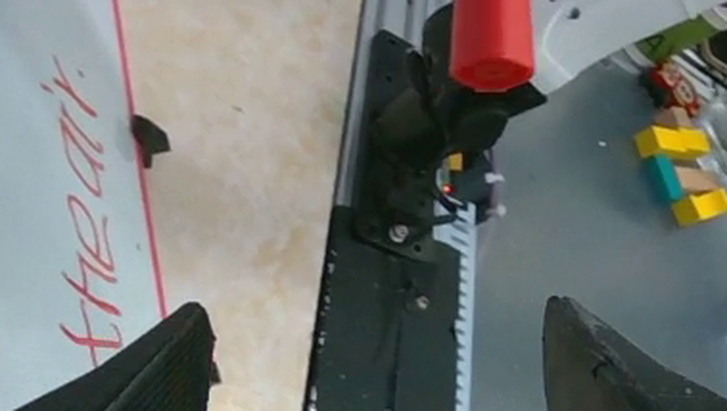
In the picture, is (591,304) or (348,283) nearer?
(348,283)

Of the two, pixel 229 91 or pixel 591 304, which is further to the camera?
pixel 591 304

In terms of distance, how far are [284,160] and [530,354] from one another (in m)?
0.249

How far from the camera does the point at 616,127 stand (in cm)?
87.5

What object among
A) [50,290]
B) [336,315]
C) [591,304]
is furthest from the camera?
[591,304]

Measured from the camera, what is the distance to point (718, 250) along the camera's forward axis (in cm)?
89.7

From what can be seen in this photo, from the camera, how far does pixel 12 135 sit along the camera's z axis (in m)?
0.332

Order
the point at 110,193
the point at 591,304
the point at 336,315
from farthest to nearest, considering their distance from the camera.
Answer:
the point at 591,304, the point at 336,315, the point at 110,193

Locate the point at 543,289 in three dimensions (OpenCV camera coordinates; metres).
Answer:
(0.152, 0.070, 0.697)

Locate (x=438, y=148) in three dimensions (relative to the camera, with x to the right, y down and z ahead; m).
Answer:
(0.055, -0.042, 0.611)

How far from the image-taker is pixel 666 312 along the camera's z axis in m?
0.794

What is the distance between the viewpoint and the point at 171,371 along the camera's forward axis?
0.114m

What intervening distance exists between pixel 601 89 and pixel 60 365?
2.305 ft

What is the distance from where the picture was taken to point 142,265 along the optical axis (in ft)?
1.451

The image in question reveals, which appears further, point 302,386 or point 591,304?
point 591,304

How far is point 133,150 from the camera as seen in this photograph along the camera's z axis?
1.569ft

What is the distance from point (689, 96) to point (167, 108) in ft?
2.179

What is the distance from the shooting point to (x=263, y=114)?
1.947ft

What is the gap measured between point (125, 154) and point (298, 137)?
6.60 inches

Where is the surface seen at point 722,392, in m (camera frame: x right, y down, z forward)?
(0.350, 0.182, 0.797)

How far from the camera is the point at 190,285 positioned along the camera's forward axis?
19.87 inches

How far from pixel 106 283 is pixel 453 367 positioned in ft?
0.959

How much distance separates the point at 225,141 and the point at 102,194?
0.162m
